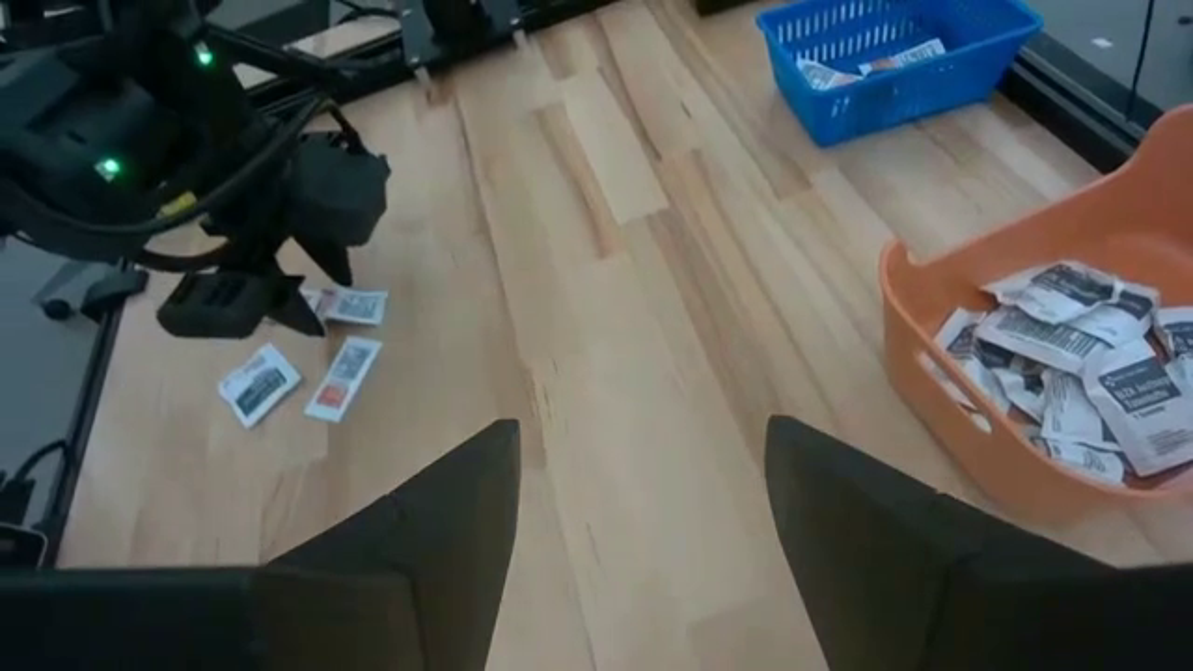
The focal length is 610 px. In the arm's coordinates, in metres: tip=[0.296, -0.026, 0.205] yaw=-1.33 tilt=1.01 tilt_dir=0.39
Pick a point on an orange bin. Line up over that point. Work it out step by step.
Orange bin: pixel (1115, 226)
Going straight down, the gripper lands at: (723, 646)
Error right in the image ≈ 0.246 m
Error up in the image ≈ 0.200 m
Image right, in the arm's axes = (cos(yaw), sin(yaw)) = (cos(-1.33), sin(-1.33)) = (0.238, -0.971)
Image up, in the arm's axes = (-sin(yaw), cos(yaw)) = (0.971, 0.238)
Move = error right · image right + error up · image up = 0.246 · (0.238, -0.971) + 0.200 · (0.971, 0.238) = (0.253, -0.191) m
Goal = tip + move = (0.296, -0.026) + (0.253, -0.191) = (0.549, -0.217) m
Distance to move = √(0.253² + (-0.191)²) = 0.317 m
Already lined up (within 0.02 m)? 0.317 ≥ 0.02, so no
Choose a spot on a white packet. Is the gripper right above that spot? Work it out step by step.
White packet: pixel (338, 390)
Going straight down, the gripper lands at: (723, 646)
Error right in the image ≈ -0.244 m
Error up in the image ≈ 0.169 m
Image right, in the arm's axes = (cos(yaw), sin(yaw)) = (cos(-1.33), sin(-1.33)) = (0.238, -0.971)
Image up, in the arm's axes = (-sin(yaw), cos(yaw)) = (0.971, 0.238)
Move = error right · image right + error up · image up = -0.244 · (0.238, -0.971) + 0.169 · (0.971, 0.238) = (0.106, 0.277) m
Goal = tip + move = (0.296, -0.026) + (0.106, 0.277) = (0.402, 0.251) m
Distance to move = √(0.106² + 0.277²) = 0.297 m
Lined up (within 0.02 m)? 0.297 ≥ 0.02, so no
